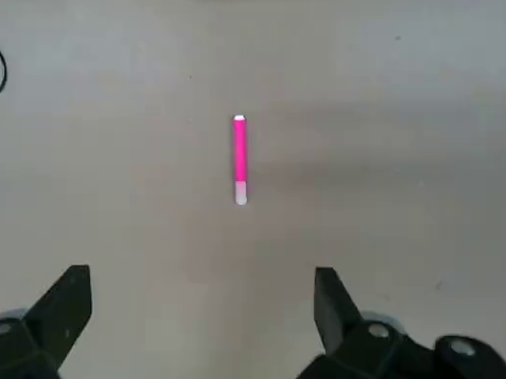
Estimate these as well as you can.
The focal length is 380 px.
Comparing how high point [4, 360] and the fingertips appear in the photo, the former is lower.
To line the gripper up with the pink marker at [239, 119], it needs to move 2.2 centimetres to the right.
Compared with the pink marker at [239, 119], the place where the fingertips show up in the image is lower.
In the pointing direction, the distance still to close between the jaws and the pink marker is 40.4 centimetres.
